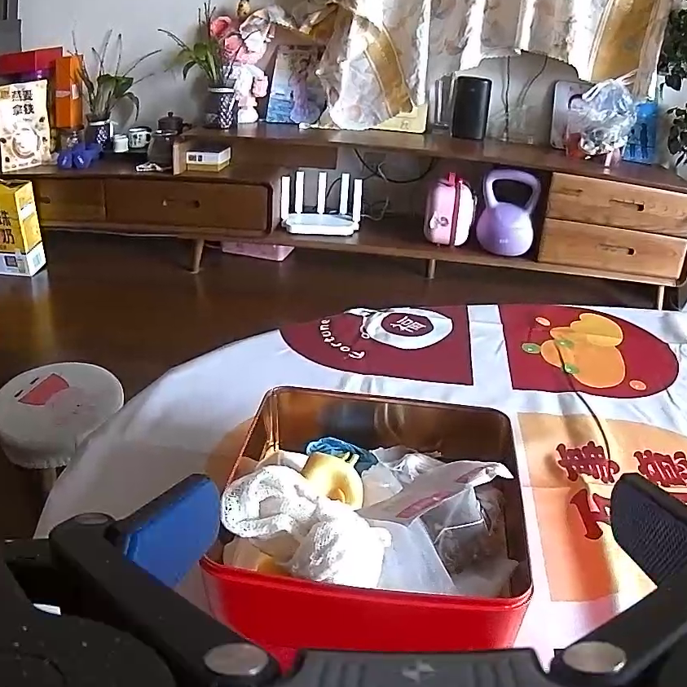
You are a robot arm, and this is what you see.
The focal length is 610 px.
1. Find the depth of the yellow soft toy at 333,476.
It's roughly 36.8cm from the lens.
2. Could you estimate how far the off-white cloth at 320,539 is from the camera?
The depth is 30.0cm.
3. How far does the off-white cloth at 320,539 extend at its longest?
Approximately 9.6cm.
